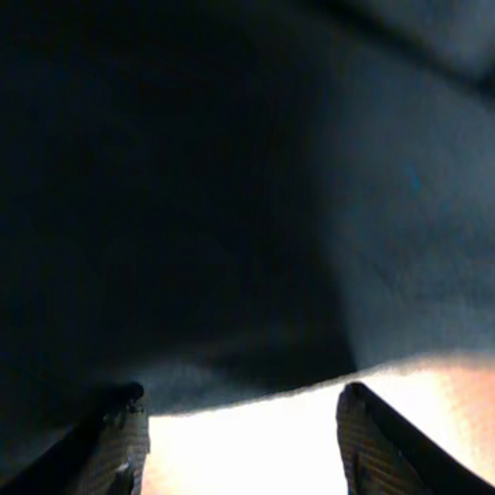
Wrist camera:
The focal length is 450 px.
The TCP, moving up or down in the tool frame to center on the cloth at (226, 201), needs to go 4cm up.
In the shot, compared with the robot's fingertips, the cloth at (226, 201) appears higher.
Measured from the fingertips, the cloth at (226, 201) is 4cm away.
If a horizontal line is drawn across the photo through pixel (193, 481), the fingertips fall above it.
